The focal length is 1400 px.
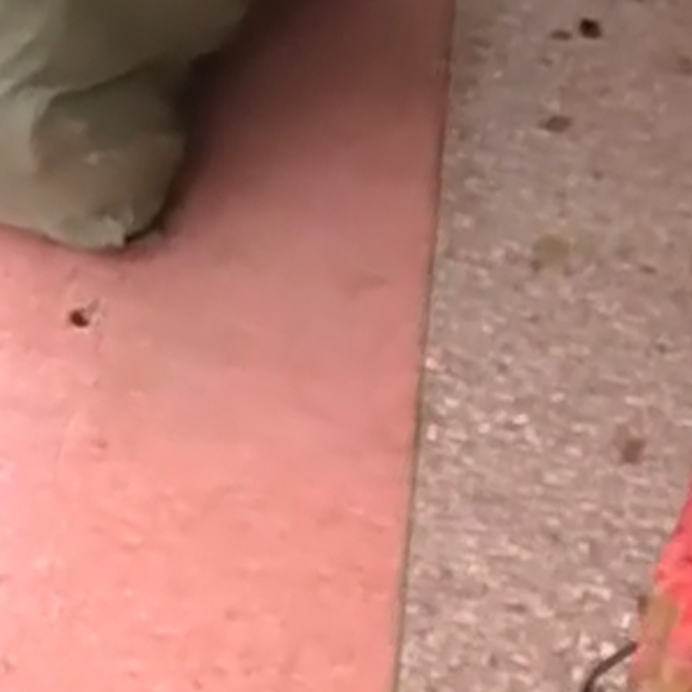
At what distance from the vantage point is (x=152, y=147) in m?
1.204

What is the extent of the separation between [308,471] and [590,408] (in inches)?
9.39

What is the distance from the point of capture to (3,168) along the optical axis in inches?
44.15

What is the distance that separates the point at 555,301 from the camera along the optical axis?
3.981 feet

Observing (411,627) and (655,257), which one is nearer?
(411,627)

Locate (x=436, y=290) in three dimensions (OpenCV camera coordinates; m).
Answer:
(0.078, -0.049, 1.220)

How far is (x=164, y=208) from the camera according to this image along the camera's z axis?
122.6 cm

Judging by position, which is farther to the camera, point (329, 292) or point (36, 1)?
point (329, 292)

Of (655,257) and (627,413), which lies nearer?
(627,413)

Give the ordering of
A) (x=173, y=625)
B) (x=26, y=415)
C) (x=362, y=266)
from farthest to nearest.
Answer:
(x=362, y=266) → (x=26, y=415) → (x=173, y=625)

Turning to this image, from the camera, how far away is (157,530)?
1.062m

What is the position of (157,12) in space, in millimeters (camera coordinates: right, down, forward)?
(-163, -287, 1185)

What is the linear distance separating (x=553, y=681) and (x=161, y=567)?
0.288 m

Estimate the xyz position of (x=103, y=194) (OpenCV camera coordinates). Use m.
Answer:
(-0.207, -0.129, 1.183)

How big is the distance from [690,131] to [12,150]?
0.665 meters

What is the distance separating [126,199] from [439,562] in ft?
1.342

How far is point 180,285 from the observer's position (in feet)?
3.950

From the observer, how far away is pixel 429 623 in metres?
1.021

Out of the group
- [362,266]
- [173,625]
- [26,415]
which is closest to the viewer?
[173,625]

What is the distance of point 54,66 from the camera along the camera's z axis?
1137 millimetres

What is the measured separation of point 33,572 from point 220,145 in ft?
1.409

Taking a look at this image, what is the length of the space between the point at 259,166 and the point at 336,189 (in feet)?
0.239

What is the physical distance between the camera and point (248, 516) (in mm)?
1075
